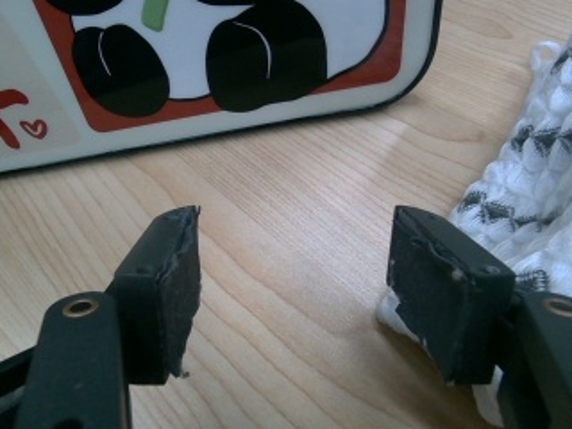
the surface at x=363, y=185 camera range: 17.2 centimetres
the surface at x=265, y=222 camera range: 17.0 centimetres
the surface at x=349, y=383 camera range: 14.0 centimetres
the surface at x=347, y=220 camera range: 16.6 centimetres
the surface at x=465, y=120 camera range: 17.8 centimetres
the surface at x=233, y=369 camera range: 14.7 centimetres
